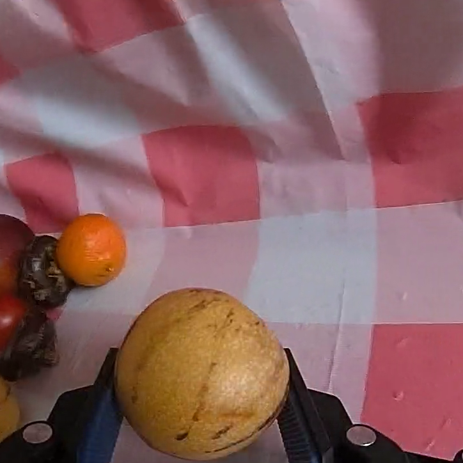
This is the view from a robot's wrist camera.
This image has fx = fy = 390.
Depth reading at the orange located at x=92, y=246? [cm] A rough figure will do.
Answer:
Approximately 20 cm.
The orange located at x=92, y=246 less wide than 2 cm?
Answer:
no
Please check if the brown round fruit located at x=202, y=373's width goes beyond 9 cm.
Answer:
no
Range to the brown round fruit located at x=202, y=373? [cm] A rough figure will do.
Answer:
About 8 cm from the camera.
